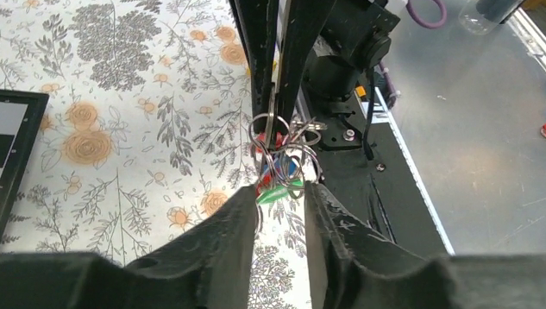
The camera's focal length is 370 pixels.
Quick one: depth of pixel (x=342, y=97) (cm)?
47 cm
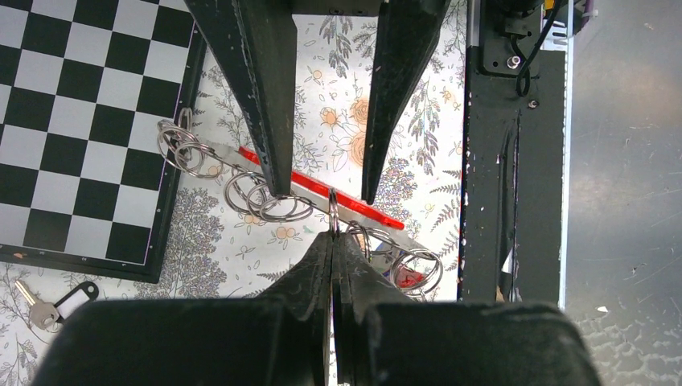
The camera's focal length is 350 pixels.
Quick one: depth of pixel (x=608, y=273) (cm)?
41 cm
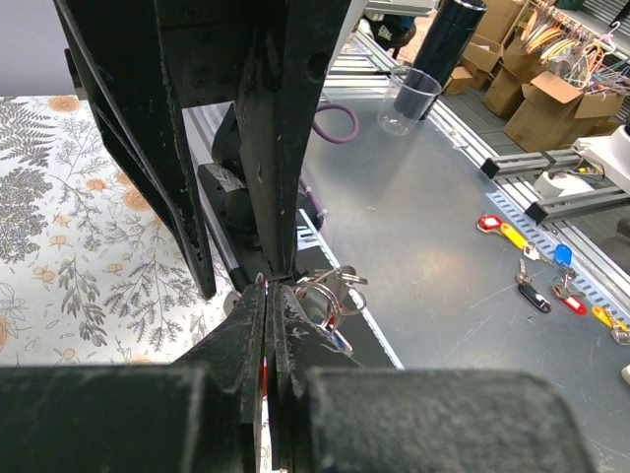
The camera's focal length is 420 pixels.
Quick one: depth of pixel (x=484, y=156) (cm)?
81 cm
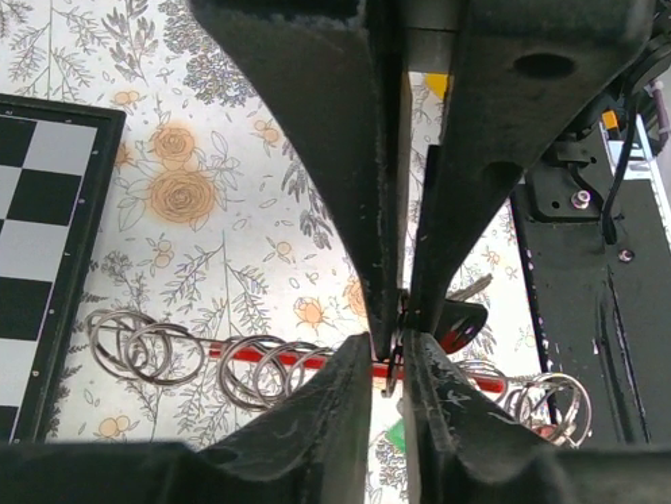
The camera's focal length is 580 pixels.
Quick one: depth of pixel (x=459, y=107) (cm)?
8 cm
